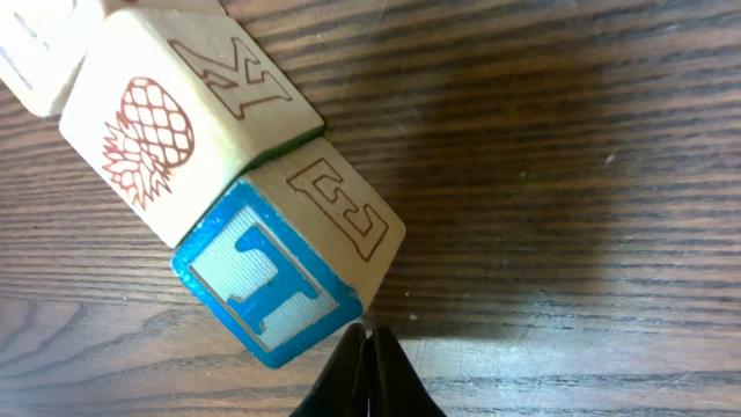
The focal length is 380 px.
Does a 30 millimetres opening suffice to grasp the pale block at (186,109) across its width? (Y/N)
N

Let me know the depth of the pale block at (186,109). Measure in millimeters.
62 millimetres

